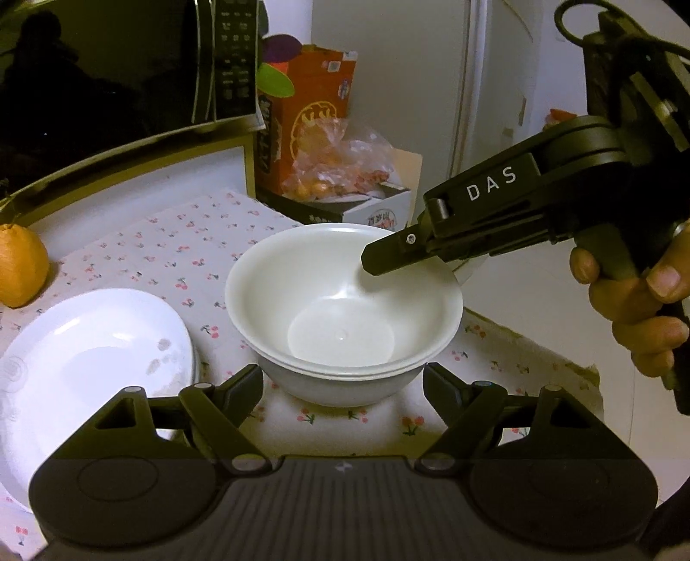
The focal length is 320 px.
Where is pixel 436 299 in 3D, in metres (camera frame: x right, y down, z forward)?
(0.049, 0.004, 0.160)

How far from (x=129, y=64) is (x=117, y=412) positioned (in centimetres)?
39.7

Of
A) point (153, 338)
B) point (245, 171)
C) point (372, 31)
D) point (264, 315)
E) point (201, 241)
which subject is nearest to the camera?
point (264, 315)

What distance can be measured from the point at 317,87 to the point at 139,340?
2.042 ft

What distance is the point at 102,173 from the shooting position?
335 millimetres

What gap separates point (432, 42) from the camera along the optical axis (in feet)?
1.716

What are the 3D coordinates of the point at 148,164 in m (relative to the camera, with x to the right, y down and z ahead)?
(-0.282, -0.186, 0.379)

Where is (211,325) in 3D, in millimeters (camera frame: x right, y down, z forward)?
(-105, 27, 241)

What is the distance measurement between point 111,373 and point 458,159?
72.6 centimetres

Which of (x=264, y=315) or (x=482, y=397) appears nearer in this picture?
(x=482, y=397)

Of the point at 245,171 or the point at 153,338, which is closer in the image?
the point at 153,338

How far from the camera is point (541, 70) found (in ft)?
5.274

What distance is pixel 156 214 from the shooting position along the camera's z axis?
411mm

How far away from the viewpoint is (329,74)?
582mm

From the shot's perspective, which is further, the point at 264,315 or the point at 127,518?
the point at 264,315

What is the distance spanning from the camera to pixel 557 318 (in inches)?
31.75

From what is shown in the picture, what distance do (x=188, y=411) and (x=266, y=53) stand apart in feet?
1.843

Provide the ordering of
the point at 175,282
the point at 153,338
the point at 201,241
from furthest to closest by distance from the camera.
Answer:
the point at 201,241 → the point at 175,282 → the point at 153,338

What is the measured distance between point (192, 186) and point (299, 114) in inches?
11.87

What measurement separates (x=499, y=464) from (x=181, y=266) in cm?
32.7

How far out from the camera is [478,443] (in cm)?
6.6

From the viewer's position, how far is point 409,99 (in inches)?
24.95

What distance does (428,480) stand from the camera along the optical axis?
5.3 centimetres
